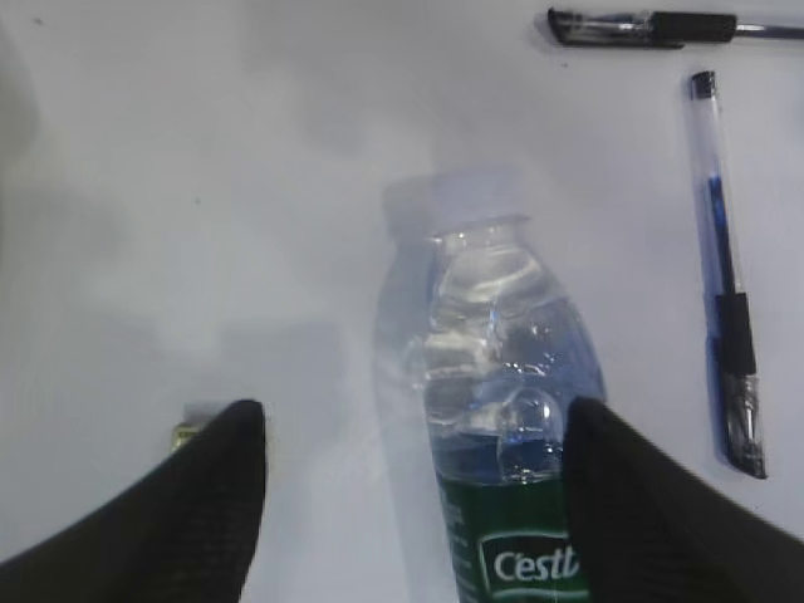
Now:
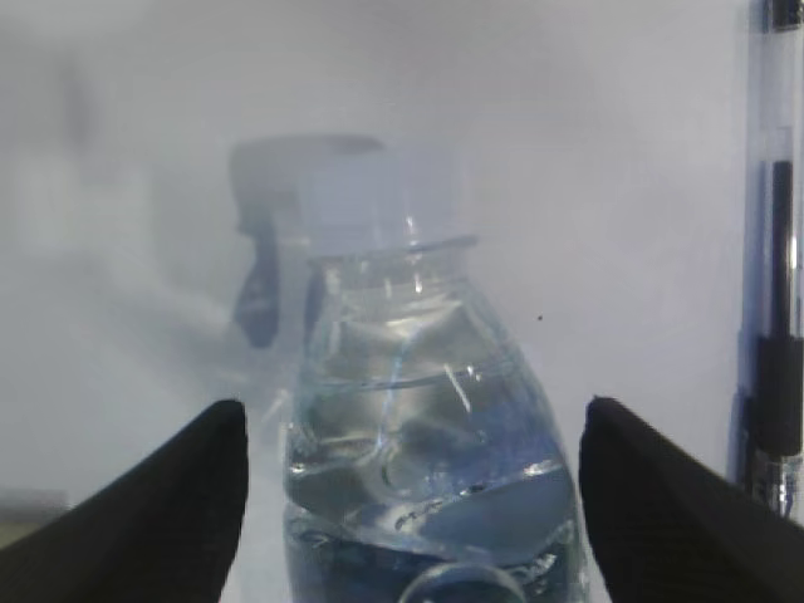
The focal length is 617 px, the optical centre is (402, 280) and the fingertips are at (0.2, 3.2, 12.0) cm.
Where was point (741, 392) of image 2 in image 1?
[710, 335]
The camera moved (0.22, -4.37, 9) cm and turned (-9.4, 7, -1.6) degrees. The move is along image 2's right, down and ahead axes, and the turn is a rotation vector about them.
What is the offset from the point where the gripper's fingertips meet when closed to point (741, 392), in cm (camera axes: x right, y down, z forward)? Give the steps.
In image 1: (710, 335)
Lens distortion: small
Corrected for the turn = (710, 335) rotated by (9.4, -7, 1.6) degrees = (620, 240)
Shift in y = 240 - 392 = -152 px
Pixels from centre = 240 - 280 = -40 px
Depth = (focal length * move down - pixels from centre * move ahead) / shift = (617 * (-4.37) - (-40) * 9) / (-152) = (-2696.29 - (-360)) / (-152) = -2336.29 / (-152) = 15.4 cm
Right of the camera = (x - centre x) * depth / focal length = (741 - 402) * 15.4 / 617 = 8.5 cm
Down from the camera = (y - centre y) * depth / focal length = (392 - 280) * 15.4 / 617 = 2.8 cm
From the fingertips = (right, down, depth) - fingertips = (8.5, 2.8, 15.4) - (0.2, 3.2, 12.0) = (8.3, -0.4, 3.4) cm
Would closing now pinch that exact spot? no
